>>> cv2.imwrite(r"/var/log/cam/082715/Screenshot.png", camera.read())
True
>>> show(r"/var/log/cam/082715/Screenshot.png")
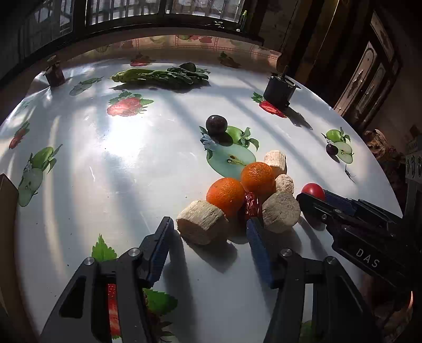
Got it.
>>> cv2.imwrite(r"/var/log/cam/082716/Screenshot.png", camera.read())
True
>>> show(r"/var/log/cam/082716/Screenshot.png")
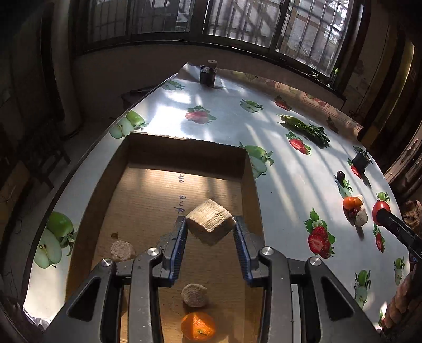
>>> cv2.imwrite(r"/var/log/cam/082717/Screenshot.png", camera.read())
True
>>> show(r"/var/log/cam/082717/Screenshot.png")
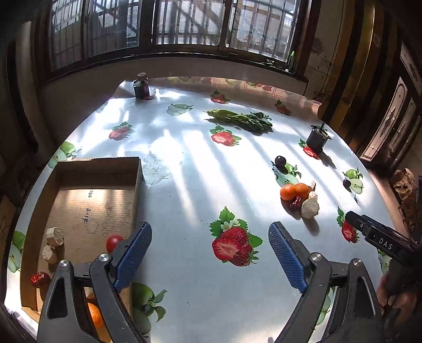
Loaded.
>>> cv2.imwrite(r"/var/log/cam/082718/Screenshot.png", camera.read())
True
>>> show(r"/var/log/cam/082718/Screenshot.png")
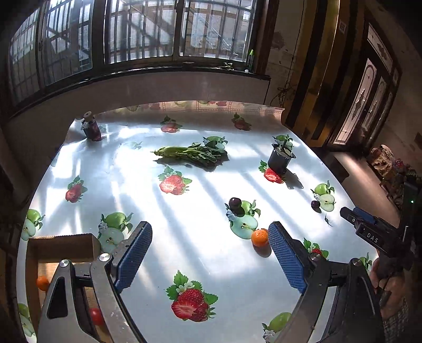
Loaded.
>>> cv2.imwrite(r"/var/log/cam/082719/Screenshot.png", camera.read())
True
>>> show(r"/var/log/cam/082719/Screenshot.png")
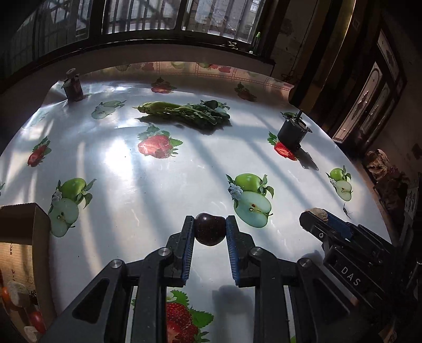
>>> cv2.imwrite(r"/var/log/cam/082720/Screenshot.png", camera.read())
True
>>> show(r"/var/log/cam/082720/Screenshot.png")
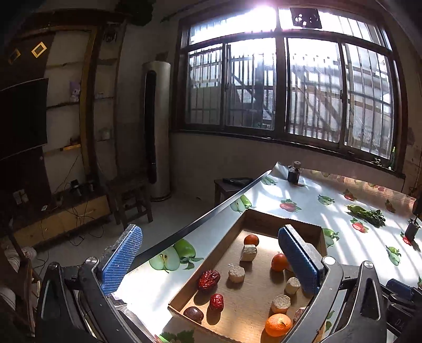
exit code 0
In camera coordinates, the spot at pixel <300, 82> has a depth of 113.2 centimetres.
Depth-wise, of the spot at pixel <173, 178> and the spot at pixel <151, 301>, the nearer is the spot at pixel <151, 301>.
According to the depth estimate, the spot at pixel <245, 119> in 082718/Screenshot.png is 59.0 centimetres from the camera.
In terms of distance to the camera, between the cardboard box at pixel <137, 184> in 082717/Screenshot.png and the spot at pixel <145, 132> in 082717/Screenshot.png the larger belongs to the spot at pixel <145, 132> in 082717/Screenshot.png.
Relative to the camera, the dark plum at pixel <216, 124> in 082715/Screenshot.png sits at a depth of 18.3 centimetres.
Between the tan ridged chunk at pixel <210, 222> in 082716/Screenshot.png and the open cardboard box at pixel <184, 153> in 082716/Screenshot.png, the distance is 17.2 centimetres.
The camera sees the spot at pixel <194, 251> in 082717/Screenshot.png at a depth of 19.8 centimetres.
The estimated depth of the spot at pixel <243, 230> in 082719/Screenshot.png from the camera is 18.8 centimetres.
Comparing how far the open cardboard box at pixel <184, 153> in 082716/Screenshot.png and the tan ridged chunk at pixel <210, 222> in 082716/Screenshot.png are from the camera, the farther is the open cardboard box.
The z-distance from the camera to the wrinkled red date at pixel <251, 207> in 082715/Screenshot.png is 12.7 centimetres.
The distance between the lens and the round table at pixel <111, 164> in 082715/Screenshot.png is 14.3 centimetres.
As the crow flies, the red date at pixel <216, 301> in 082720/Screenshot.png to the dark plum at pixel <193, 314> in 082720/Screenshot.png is 3.7 centimetres.
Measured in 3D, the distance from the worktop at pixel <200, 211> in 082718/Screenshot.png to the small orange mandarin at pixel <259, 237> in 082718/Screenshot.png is 12.4 centimetres.
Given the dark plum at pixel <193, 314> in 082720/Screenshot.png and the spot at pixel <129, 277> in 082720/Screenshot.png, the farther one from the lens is the spot at pixel <129, 277> in 082720/Screenshot.png.
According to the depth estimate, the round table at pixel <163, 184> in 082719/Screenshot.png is 20.5 centimetres from the camera.
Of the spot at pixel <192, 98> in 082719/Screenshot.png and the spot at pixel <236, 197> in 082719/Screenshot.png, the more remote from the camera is the spot at pixel <192, 98> in 082719/Screenshot.png.
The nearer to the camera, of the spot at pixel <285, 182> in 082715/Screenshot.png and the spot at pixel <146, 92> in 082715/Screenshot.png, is the spot at pixel <285, 182> in 082715/Screenshot.png.
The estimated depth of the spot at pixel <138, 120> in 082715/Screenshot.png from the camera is 18.7 centimetres.
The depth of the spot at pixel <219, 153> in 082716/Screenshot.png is 25.9 centimetres.
